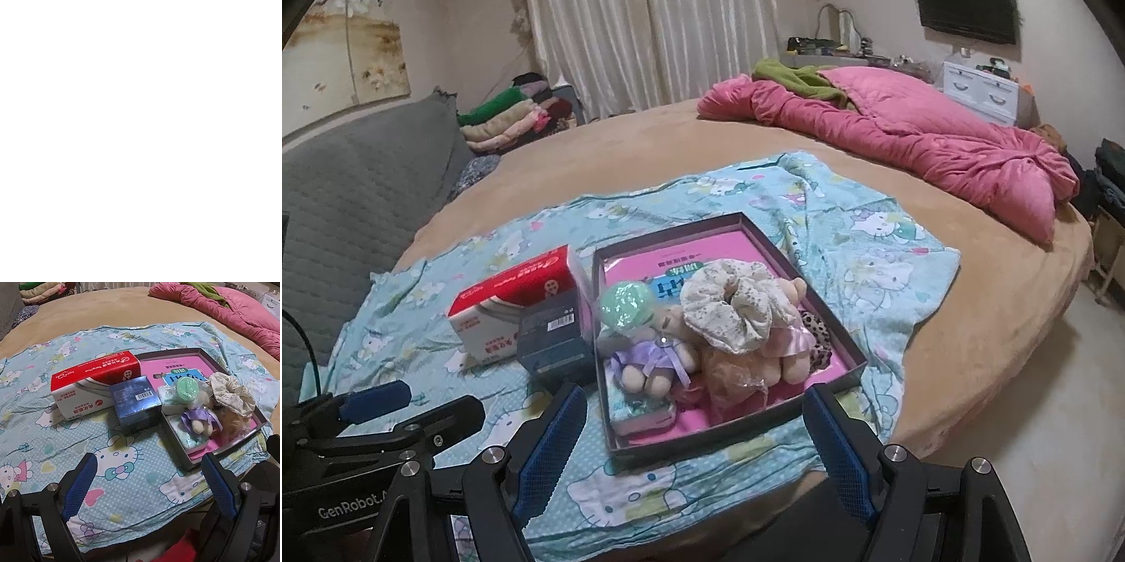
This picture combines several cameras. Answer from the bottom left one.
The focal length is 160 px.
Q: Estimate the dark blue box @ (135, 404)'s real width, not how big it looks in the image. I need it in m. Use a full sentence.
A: The span of the dark blue box @ (135, 404) from edge to edge is 0.074m.
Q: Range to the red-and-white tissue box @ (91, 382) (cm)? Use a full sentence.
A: In this image, the depth of the red-and-white tissue box @ (91, 382) is roughly 26.1cm.
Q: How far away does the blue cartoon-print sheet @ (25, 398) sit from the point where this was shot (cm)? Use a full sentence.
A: The z-distance from the camera to the blue cartoon-print sheet @ (25, 398) is 31.3cm.
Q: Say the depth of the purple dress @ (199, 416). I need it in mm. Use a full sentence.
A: The depth of the purple dress @ (199, 416) is 243mm.
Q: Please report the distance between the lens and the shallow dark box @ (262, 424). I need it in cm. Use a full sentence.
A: Seen from the camera, the shallow dark box @ (262, 424) lies at a depth of 28.6cm.
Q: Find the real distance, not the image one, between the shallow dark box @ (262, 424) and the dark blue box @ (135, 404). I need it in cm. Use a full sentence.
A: The 3D distance between the shallow dark box @ (262, 424) and the dark blue box @ (135, 404) comes to 28.3cm.
